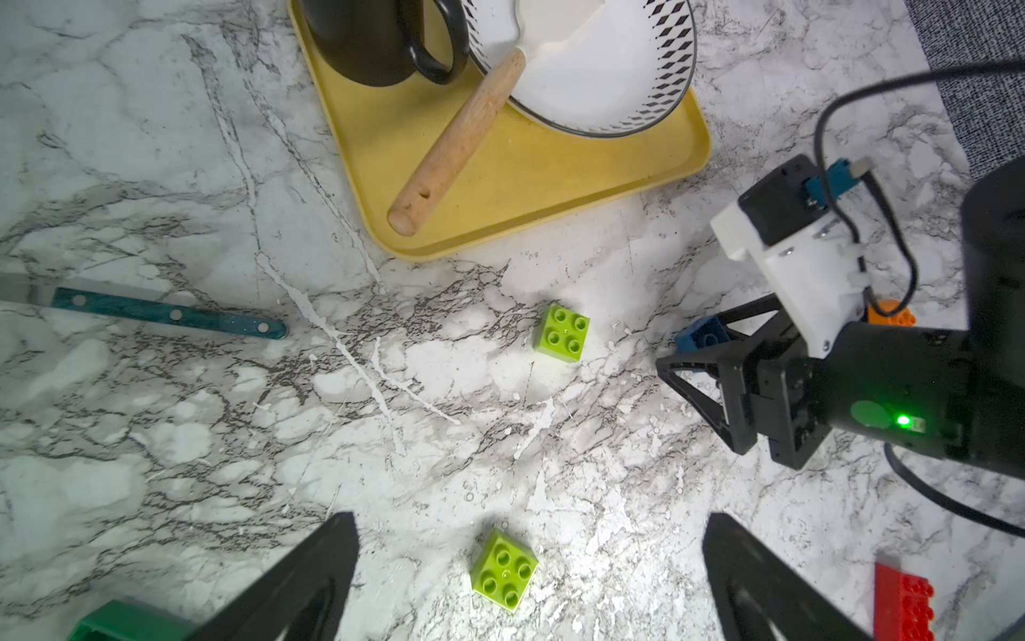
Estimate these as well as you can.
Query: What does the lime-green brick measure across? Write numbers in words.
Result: Three centimetres.
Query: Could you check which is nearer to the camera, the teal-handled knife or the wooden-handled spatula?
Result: The wooden-handled spatula.
